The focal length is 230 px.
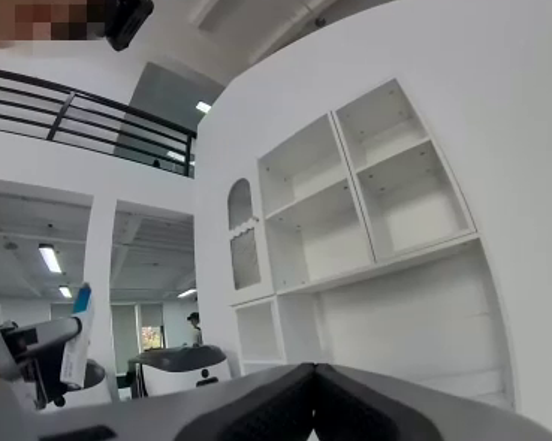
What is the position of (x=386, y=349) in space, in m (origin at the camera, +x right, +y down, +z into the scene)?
(0.421, 0.497, 0.715)

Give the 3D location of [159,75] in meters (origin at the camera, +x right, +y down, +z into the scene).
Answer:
(-1.987, -2.429, 3.434)

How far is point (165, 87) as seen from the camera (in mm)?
3684

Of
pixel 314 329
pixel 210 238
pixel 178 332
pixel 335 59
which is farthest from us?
pixel 178 332

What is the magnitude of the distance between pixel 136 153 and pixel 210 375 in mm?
2642

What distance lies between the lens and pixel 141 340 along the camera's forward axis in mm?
5805

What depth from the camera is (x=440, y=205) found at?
69.1cm

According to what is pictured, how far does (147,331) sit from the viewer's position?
6.033m

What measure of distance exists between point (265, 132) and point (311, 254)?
997 mm

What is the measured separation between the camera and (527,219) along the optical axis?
1.473 ft

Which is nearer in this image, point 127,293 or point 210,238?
point 210,238

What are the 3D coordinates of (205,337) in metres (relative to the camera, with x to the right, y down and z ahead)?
(-0.630, 0.967, 1.764)

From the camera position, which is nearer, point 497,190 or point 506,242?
point 506,242

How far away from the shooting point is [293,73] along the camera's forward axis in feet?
5.063

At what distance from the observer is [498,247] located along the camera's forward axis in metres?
0.500

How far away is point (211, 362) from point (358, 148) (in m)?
1.407

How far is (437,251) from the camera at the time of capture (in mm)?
511

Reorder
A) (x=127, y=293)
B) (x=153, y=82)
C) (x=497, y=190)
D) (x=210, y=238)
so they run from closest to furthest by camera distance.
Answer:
(x=497, y=190) → (x=210, y=238) → (x=153, y=82) → (x=127, y=293)

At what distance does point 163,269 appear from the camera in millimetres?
4275

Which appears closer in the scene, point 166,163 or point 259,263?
point 259,263

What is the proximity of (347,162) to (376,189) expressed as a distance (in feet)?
0.561

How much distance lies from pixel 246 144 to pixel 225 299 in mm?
1177

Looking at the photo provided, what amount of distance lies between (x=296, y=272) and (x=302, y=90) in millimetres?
1169
